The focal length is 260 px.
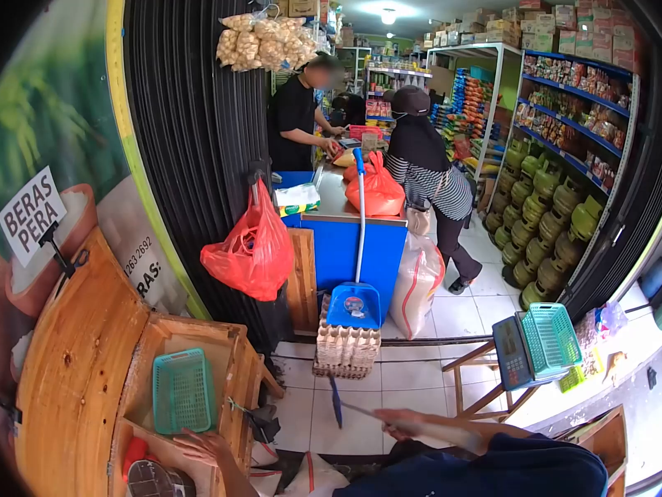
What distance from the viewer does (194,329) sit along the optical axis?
78.4 cm

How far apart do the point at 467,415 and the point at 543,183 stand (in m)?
1.684

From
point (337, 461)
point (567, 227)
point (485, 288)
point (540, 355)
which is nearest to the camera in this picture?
point (540, 355)

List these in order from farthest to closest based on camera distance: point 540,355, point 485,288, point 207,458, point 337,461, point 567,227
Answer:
point 485,288 > point 567,227 > point 337,461 > point 540,355 > point 207,458

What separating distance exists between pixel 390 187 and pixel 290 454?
4.736ft

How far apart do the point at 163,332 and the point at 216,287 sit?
0.348 meters

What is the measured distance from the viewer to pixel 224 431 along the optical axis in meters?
0.528

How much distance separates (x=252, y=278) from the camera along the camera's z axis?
0.850 metres

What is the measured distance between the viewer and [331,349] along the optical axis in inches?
45.98

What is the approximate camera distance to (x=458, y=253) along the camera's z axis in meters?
1.631

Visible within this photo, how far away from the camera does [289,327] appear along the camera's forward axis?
1531mm

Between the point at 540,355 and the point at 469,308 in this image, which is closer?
the point at 540,355

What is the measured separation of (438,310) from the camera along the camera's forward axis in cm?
170.8

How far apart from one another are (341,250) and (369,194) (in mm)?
298

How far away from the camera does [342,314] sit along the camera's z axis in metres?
1.210

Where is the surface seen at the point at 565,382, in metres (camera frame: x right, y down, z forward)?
(1.572, 0.896, 0.966)

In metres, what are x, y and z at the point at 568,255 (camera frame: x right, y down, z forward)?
(1.573, 0.024, 1.140)

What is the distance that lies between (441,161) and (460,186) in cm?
23.3

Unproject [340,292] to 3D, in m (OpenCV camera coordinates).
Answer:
(0.050, 0.224, 1.286)

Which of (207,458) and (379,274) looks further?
(379,274)

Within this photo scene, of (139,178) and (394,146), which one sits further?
(394,146)

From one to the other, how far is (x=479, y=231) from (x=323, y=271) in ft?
6.450

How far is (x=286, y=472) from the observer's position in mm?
986
